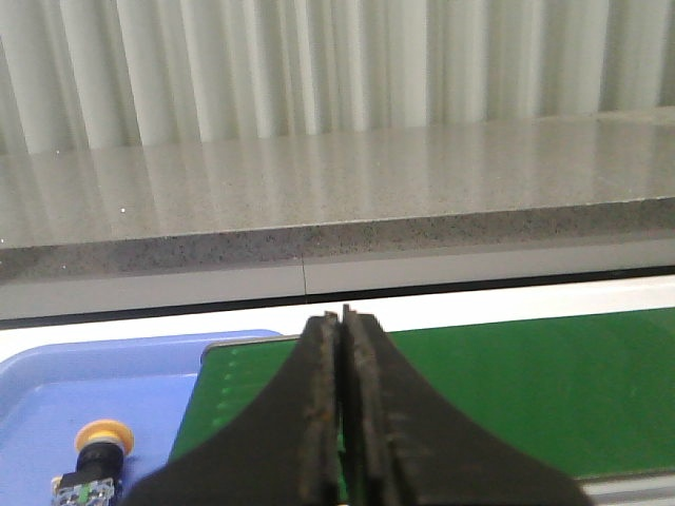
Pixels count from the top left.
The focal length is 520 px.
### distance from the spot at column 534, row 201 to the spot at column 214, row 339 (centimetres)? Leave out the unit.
37.4

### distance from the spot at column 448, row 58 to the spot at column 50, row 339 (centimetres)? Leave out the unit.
85.5

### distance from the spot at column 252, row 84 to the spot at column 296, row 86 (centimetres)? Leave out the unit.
9.3

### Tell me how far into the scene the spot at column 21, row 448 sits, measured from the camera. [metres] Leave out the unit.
0.409

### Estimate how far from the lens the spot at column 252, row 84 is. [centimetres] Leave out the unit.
105.8

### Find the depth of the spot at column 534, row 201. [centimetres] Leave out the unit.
58.2

